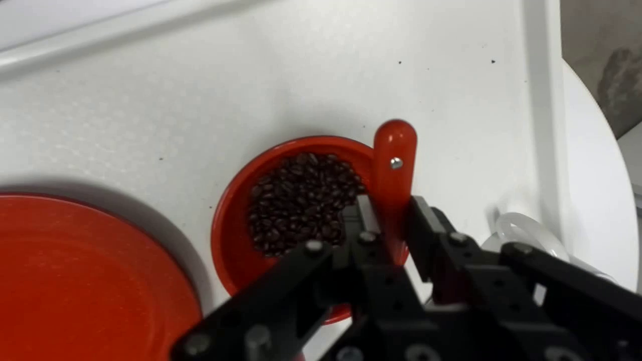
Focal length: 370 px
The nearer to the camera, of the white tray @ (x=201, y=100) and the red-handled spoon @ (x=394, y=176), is the red-handled spoon.
